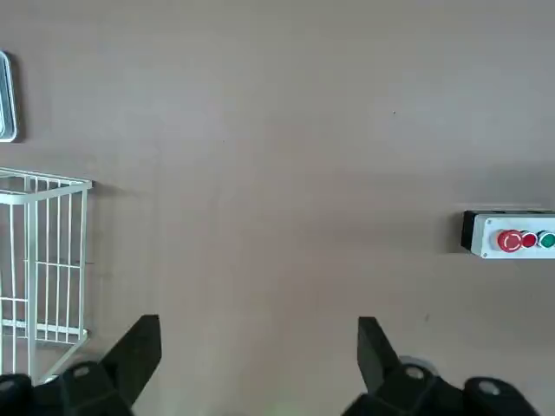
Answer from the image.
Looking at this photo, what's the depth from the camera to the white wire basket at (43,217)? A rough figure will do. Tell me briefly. Roughly 0.61 meters.
